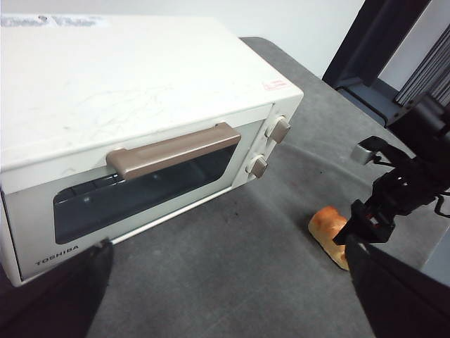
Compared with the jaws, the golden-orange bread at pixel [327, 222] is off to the right.
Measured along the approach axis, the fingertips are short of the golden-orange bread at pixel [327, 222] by 0.349 m.
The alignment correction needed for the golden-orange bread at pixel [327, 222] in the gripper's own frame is 0.156 m to the right and 0.190 m down.
